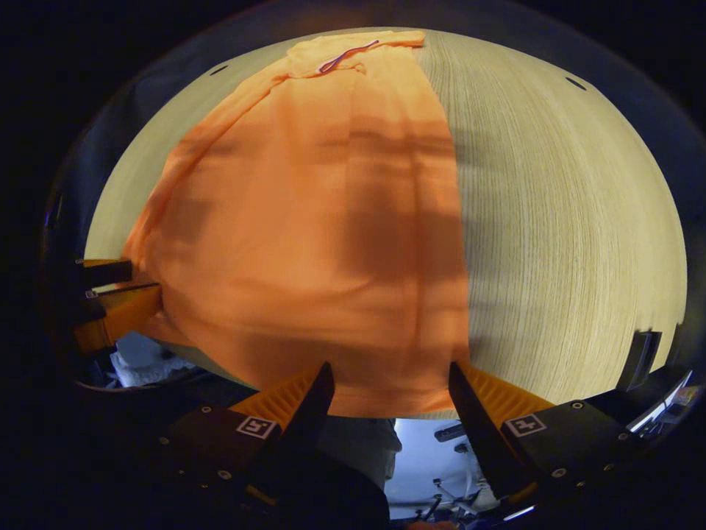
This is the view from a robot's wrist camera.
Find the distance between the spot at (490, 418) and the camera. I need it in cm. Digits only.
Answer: 7
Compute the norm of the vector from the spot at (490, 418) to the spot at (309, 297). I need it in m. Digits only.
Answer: 0.12
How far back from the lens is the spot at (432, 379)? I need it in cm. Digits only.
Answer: 12
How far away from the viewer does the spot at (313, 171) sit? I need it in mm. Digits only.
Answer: 151
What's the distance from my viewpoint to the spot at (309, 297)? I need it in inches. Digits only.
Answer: 6
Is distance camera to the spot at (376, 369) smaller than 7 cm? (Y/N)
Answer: N
